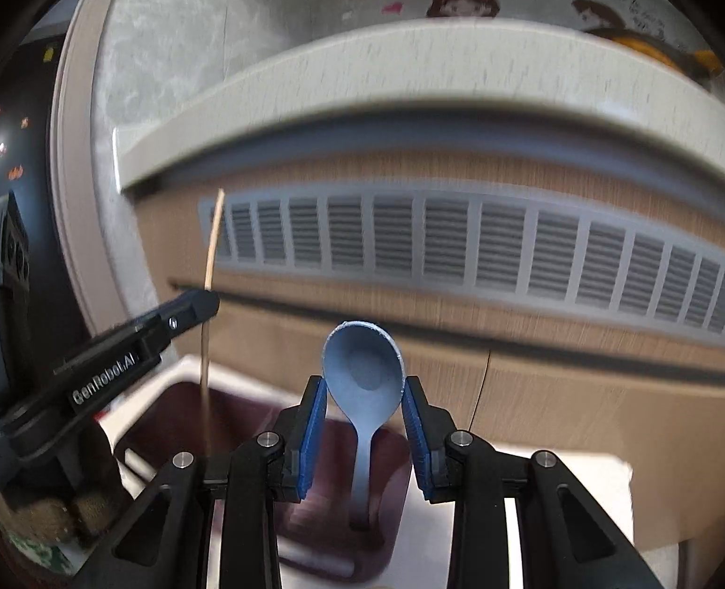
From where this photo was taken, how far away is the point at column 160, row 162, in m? The depth is 0.241m.
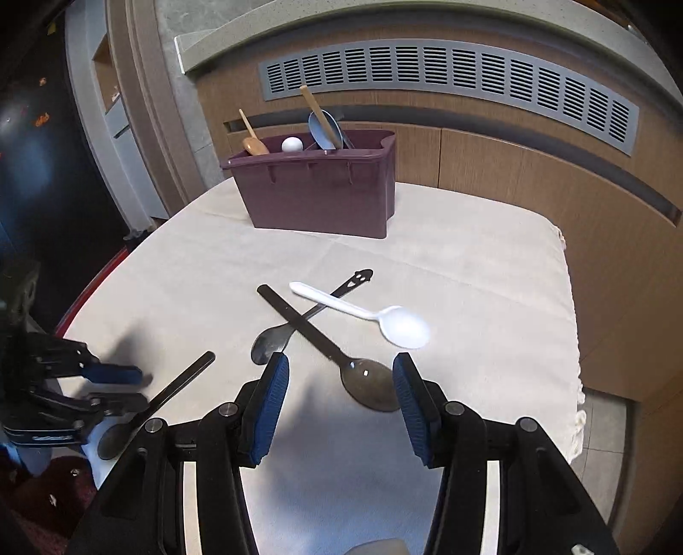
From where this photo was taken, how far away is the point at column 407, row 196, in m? The depth is 0.341m.
